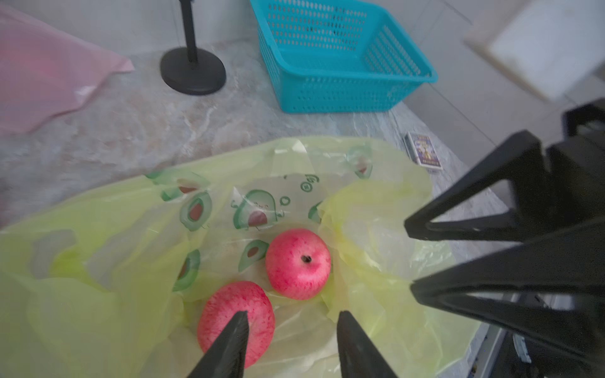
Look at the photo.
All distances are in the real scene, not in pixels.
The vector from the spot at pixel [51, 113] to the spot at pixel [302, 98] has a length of 0.351 m.
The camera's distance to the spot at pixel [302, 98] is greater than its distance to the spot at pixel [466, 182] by 0.224 m.
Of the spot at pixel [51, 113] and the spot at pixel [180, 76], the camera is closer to the spot at pixel [51, 113].
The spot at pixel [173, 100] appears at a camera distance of 0.354 m.
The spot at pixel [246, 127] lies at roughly 0.370 m from the camera.
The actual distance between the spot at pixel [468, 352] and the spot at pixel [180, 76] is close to 0.598 m.
